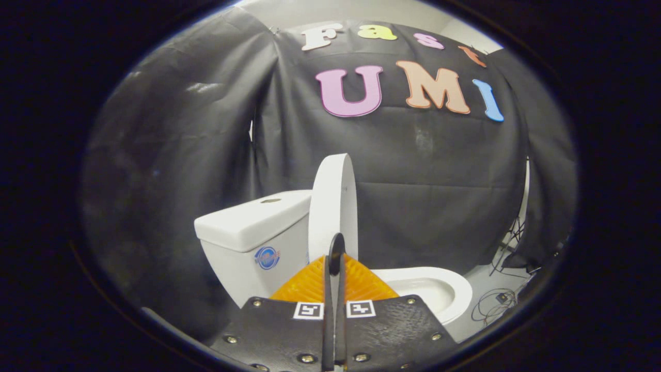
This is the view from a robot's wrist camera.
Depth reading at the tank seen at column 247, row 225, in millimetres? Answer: 174
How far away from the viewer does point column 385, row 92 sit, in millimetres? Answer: 613
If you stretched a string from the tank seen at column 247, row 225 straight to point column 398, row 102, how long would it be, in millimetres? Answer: 771
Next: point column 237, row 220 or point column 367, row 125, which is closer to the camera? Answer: point column 237, row 220
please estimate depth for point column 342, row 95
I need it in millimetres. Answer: 669
